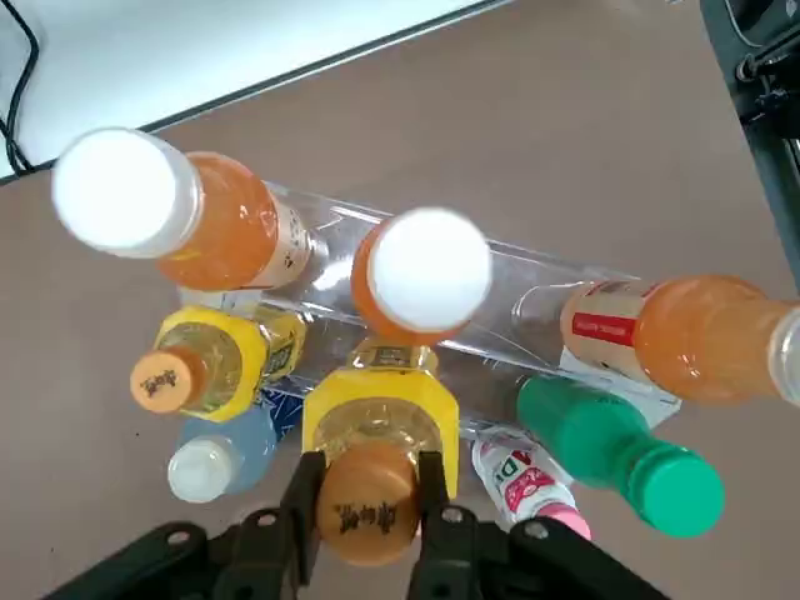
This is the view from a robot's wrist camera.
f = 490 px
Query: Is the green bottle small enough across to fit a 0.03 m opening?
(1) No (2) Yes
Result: 1
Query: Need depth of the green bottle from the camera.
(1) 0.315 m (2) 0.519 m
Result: 1
